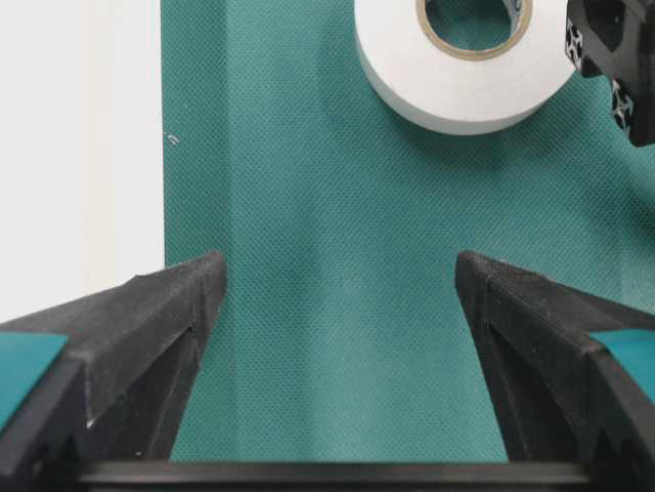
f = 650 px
[INFO] the spot at pixel (492, 43) depth value: 224 mm
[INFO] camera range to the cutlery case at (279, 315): not visible
[INFO] depth reading for the white roll at (461, 62): 206 mm
